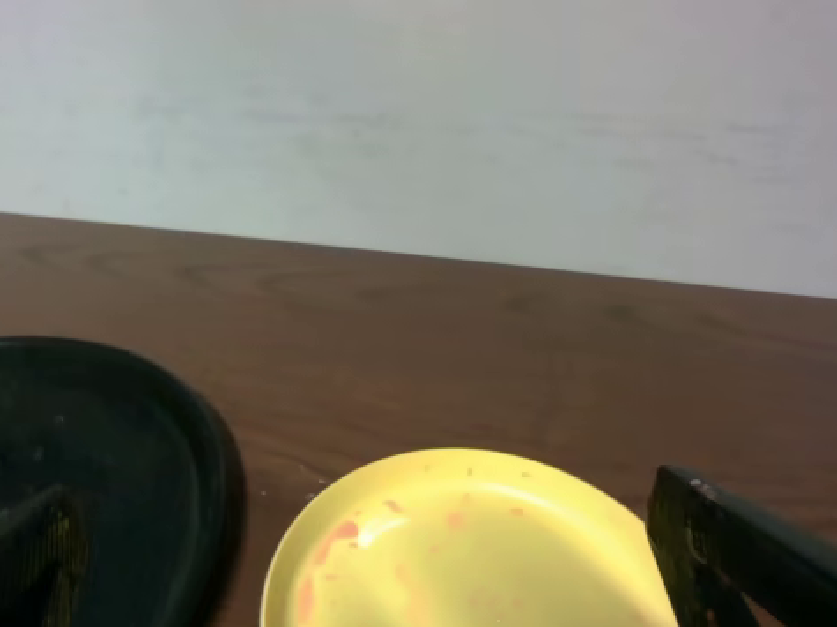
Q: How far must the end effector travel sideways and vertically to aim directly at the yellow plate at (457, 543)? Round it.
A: Right 0.05 m; down 0.16 m
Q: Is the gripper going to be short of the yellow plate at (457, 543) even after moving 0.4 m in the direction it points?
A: No
